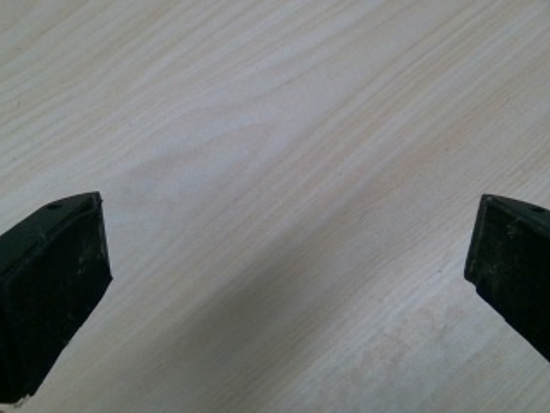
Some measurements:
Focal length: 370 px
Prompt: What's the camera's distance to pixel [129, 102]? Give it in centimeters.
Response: Roughly 17.6 centimeters from the viewpoint.

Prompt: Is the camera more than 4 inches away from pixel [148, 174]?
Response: yes

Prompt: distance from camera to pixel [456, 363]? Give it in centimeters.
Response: That's 15.9 centimeters.

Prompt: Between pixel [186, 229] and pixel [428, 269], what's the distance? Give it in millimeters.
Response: approx 109 millimeters

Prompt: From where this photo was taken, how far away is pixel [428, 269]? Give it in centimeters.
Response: Approximately 16.7 centimeters.

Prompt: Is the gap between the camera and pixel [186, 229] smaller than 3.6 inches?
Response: no

